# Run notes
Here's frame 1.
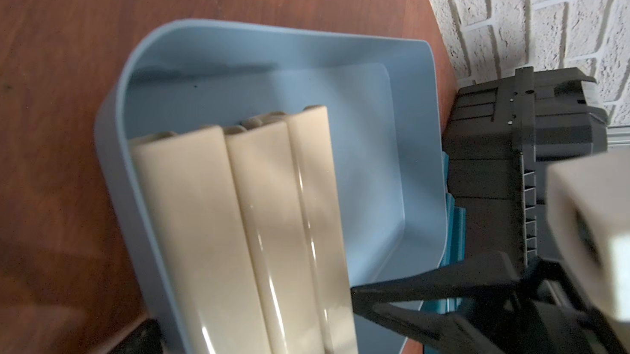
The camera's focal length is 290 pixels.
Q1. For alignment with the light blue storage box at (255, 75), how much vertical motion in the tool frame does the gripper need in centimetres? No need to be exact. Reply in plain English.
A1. I'd say 6 cm up.

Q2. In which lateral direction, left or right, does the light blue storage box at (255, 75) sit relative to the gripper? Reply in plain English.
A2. My answer: left.

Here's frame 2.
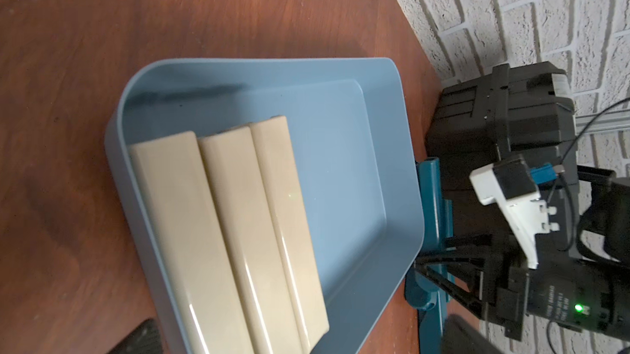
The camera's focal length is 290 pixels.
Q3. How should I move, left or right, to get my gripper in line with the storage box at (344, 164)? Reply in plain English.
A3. The answer is right.

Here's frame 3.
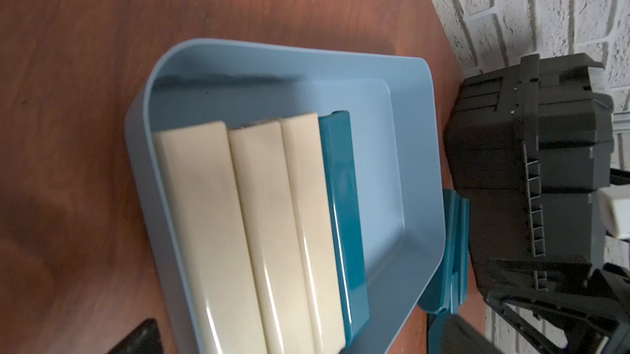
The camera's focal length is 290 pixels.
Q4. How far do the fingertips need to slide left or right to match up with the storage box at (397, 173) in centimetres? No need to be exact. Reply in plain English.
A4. Estimate: 10 cm to the right.

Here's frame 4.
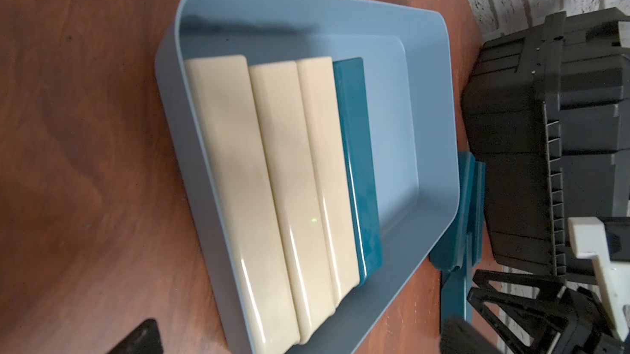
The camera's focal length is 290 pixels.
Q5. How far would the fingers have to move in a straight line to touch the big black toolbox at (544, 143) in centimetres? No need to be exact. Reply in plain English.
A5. It's 44 cm.

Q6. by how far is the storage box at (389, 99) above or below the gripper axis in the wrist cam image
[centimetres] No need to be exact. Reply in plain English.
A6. 1 cm up relative to the gripper axis.

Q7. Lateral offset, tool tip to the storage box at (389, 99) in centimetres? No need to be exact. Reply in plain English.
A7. From here, 8 cm to the right.

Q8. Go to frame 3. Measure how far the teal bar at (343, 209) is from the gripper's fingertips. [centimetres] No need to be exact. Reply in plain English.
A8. It's 8 cm.

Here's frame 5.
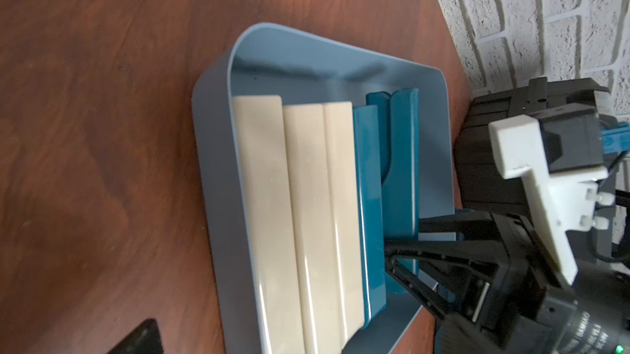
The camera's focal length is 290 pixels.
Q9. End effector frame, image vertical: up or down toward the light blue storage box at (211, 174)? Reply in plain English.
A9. Nudge it up.

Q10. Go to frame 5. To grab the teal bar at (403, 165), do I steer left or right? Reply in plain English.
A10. Right!

